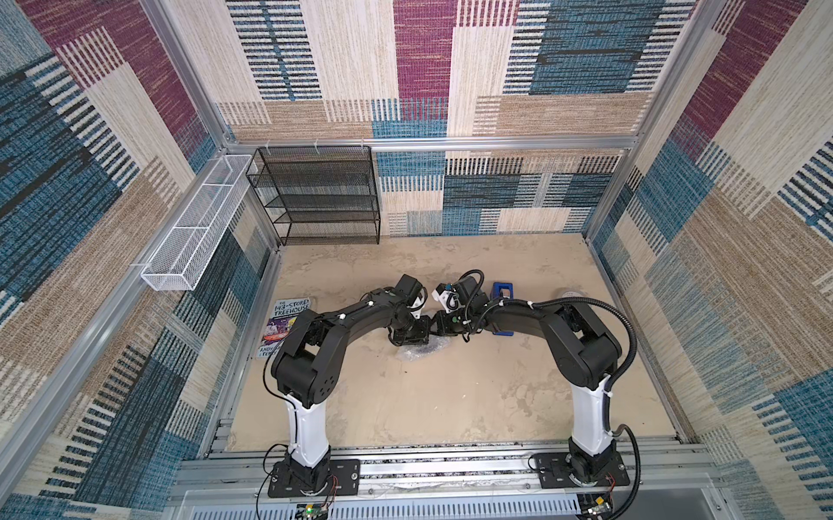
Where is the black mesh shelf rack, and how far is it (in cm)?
(326, 195), 112.6 cm
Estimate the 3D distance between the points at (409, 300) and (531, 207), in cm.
65.3
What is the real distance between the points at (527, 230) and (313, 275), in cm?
81.3
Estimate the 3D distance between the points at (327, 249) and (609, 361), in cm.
95.6
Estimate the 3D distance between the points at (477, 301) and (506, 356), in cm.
23.8
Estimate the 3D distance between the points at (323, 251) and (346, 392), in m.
0.533
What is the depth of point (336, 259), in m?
1.171
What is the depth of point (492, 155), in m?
1.022
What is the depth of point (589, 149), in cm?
100.4
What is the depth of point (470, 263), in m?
1.162
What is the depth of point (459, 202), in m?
1.158
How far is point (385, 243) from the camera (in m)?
1.231
